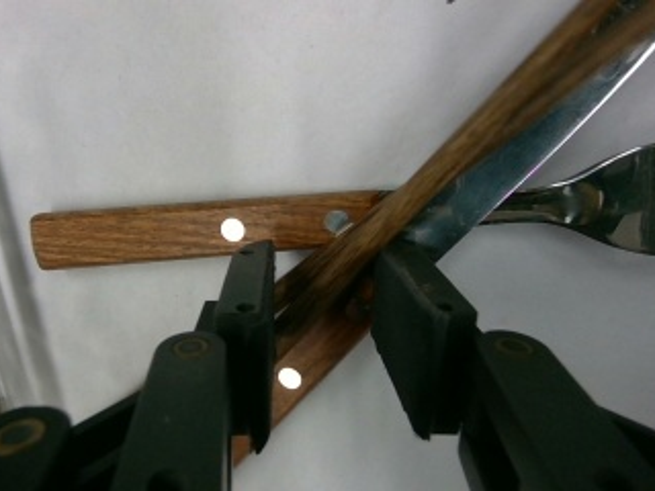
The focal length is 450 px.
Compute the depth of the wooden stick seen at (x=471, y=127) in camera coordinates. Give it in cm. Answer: 10.2
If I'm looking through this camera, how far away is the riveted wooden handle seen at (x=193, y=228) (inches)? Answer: 4.5
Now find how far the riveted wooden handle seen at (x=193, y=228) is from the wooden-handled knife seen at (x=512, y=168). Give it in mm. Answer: 78
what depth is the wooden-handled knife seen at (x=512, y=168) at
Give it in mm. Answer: 102
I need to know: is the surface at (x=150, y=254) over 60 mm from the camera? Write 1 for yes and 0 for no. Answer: 1
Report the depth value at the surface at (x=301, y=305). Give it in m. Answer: 0.094
